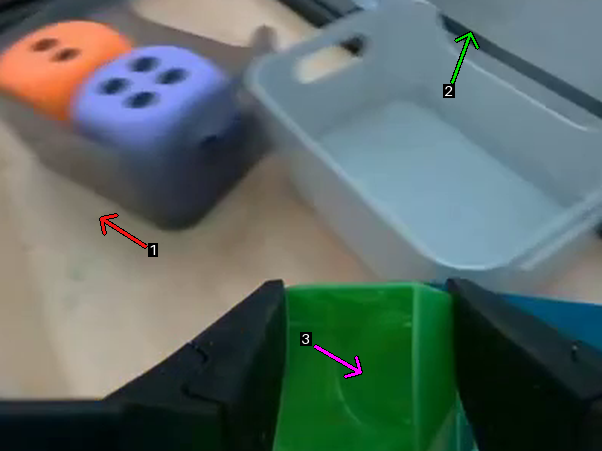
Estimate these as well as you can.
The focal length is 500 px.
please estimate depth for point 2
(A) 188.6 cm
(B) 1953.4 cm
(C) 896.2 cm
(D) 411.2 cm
A
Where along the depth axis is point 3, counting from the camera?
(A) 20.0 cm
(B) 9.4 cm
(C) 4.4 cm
B
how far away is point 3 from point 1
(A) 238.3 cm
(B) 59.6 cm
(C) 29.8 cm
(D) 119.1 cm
C
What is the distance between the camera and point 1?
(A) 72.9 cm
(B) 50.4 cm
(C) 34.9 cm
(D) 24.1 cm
C
